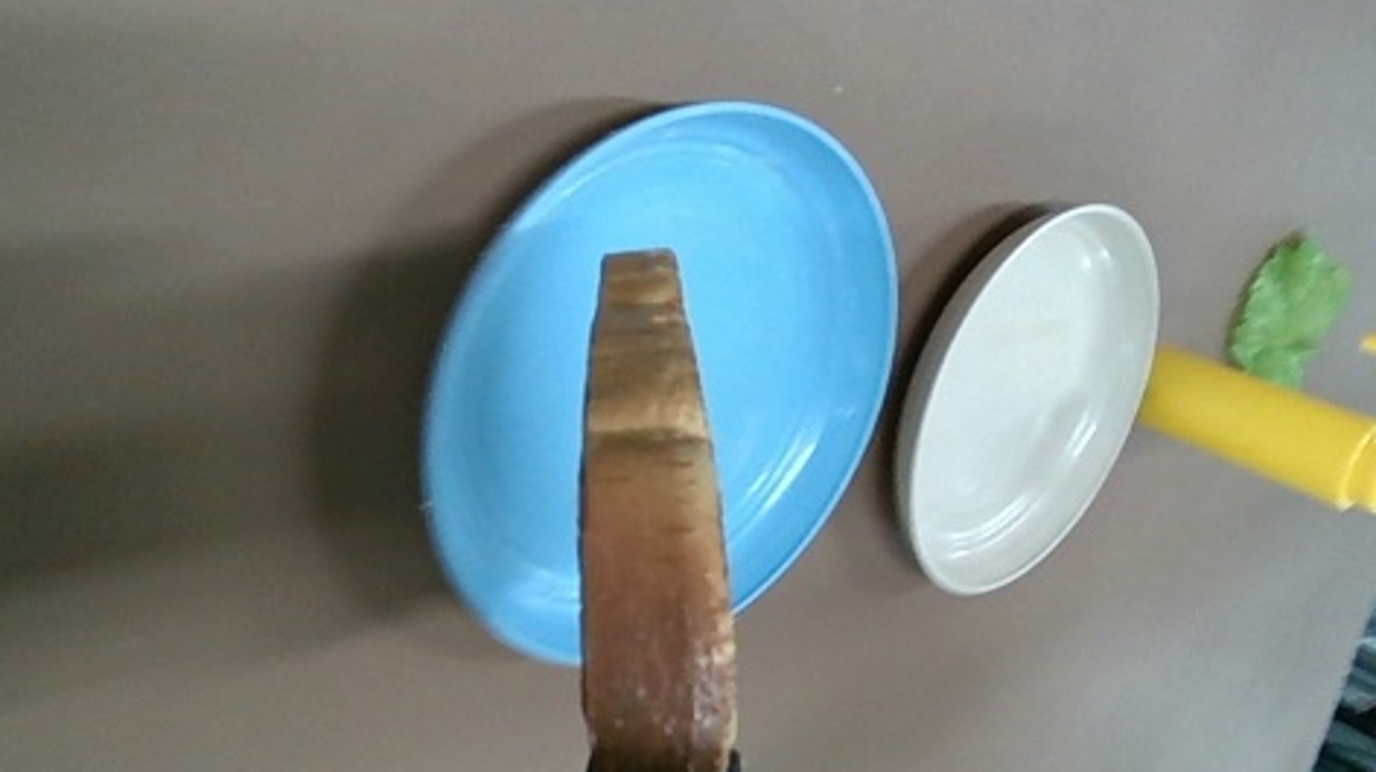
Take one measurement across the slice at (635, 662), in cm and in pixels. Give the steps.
Physical span ≈ 1.9 cm
Endpoints: (581, 662), (733, 662)
Span in pixels = 733 − 581 = 152 px
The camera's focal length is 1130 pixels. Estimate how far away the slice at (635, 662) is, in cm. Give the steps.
Distance = focal length × physical span / span in pixels = 1130 × 1.9 / 152 = 14.1 cm
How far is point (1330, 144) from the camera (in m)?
0.770
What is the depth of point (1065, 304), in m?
0.578
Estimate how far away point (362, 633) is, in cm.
35.7
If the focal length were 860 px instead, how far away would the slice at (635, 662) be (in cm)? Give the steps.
Distance = focal length × physical span / span in pixels = 860 × 1.9 / 152 = 10.8 cm
